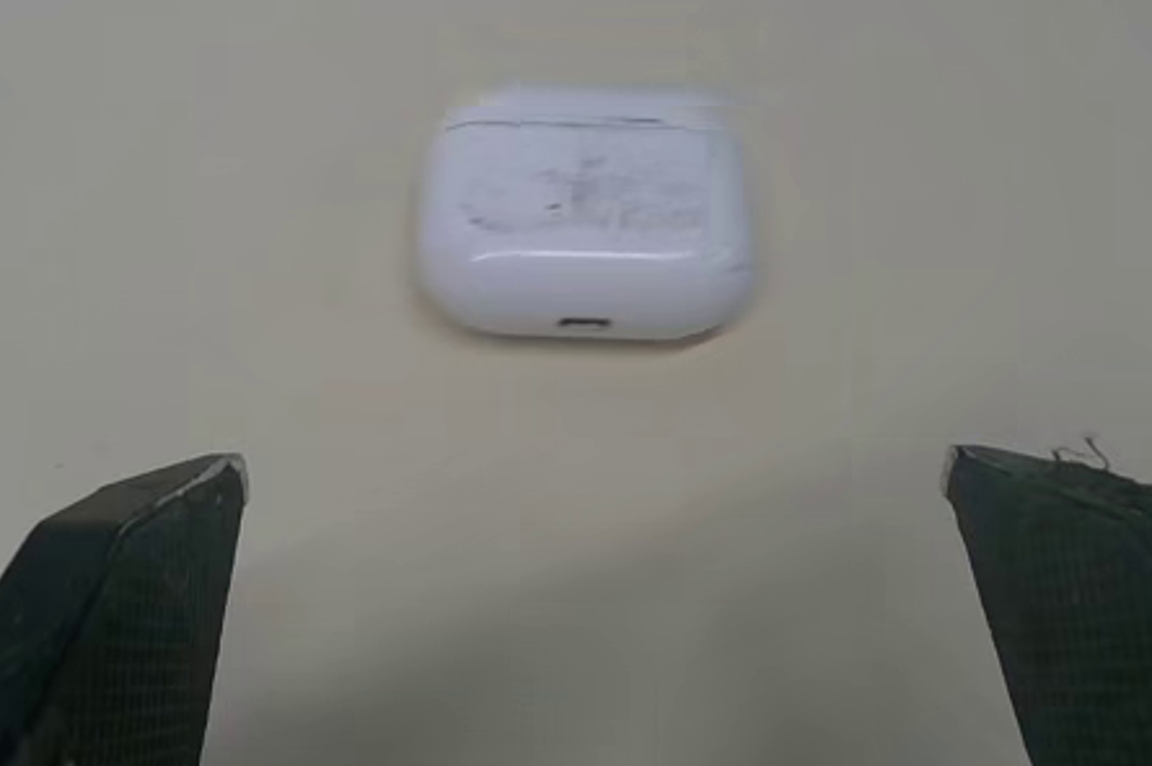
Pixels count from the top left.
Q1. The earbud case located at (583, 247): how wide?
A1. It measures about 48 millimeters.

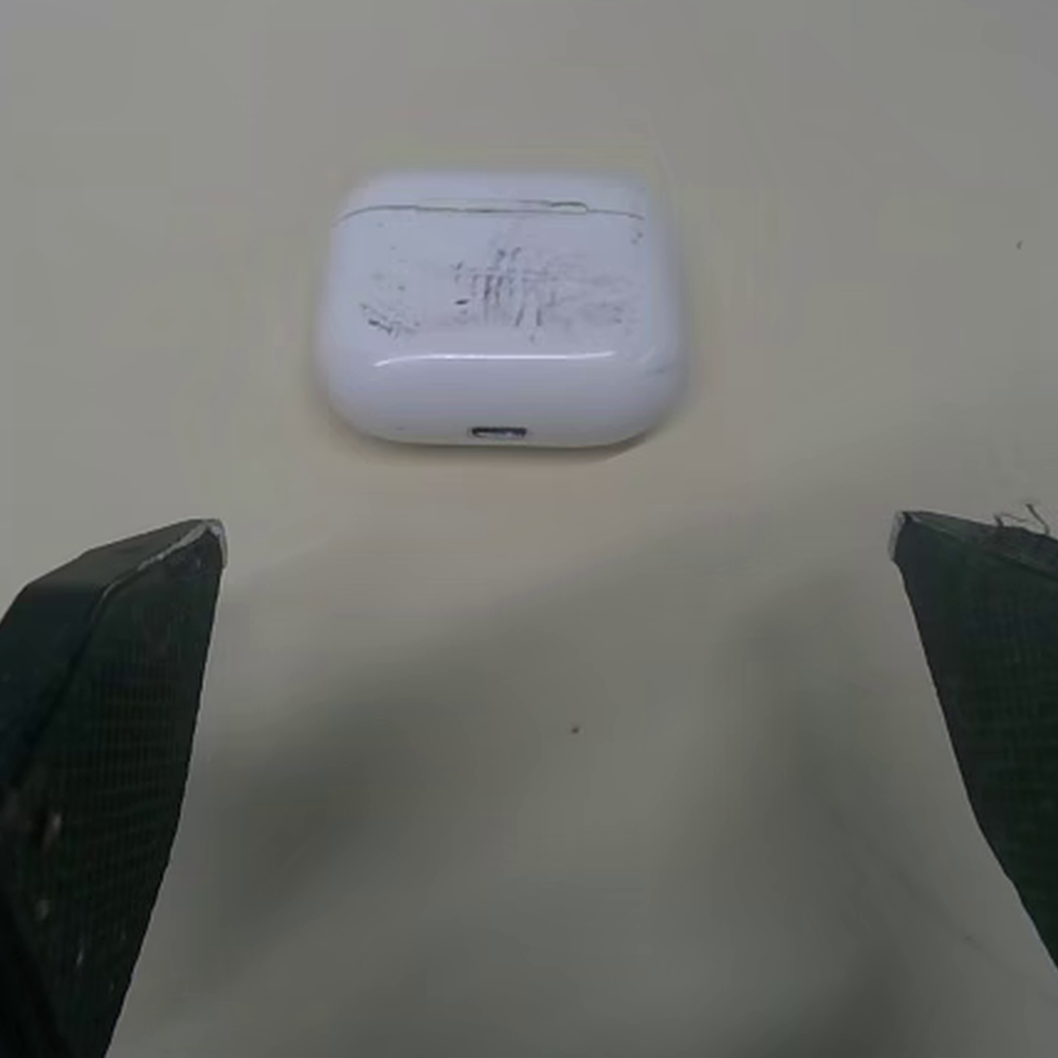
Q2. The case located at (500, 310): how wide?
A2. It measures about 47 millimeters.

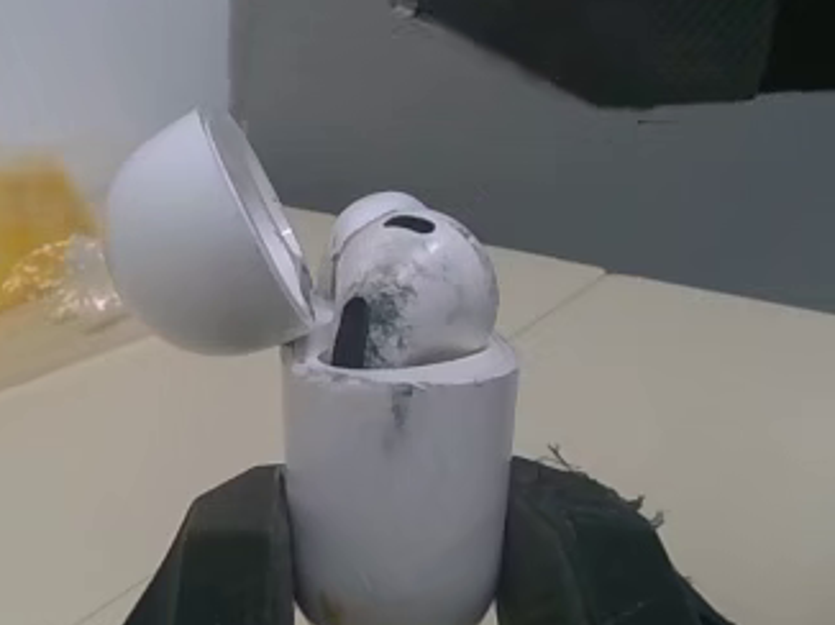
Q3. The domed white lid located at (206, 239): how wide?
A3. It measures about 15 millimeters.

